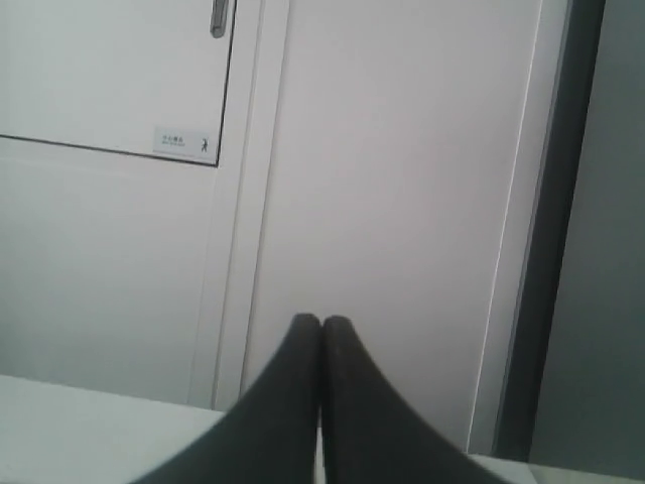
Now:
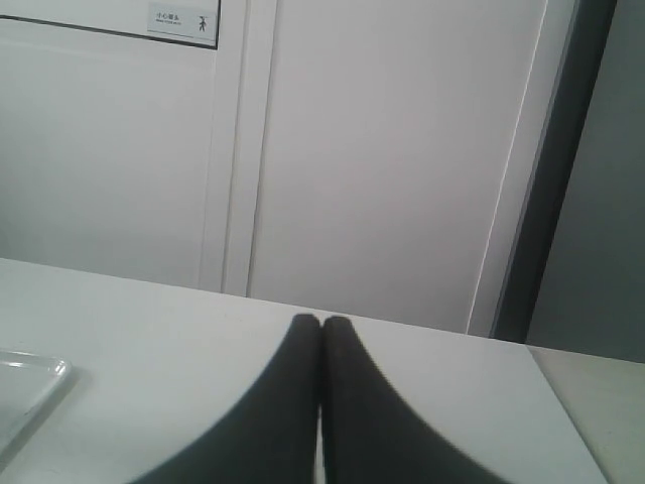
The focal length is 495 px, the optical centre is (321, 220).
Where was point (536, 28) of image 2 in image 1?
[512, 148]
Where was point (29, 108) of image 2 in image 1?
[33, 222]
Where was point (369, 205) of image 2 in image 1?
[363, 313]
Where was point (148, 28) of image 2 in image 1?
[153, 149]
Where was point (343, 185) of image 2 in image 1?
[336, 293]
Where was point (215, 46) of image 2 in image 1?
[215, 165]
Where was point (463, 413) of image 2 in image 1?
out of view
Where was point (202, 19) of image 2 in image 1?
[204, 141]
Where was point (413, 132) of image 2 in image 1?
[403, 242]
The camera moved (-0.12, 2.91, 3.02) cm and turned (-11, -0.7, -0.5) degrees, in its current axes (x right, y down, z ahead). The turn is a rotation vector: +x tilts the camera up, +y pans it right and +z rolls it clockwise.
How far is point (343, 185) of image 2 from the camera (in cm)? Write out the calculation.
Match in image 1: (336, 293)
Lens distortion: small
With the camera's turn undone = (336, 293) rotated by (11, 0.7, 0.5) degrees = (342, 198)
Parallax in y = 198 - 185 = 13 px
Pixels from centre = 198 - 220 = -22 px
Depth = (focal length * move down - pixels from centre * move ahead) / parallax = (495 * 2.91 - (-22) * 3.02) / 13 = (1440.45 - (-66.44)) / 13 = 1506.89 / 13 = 115.9 cm
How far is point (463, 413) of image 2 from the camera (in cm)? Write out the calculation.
Match in image 1: out of view, so can't triangulate
Depth ≈ 57.6 cm
